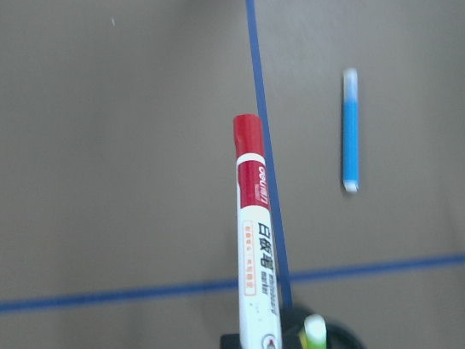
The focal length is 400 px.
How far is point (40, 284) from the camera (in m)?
0.394
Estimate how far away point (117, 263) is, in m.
0.404
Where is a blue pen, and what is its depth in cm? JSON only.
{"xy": [350, 138], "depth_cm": 43.9}
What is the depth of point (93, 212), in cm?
41.0
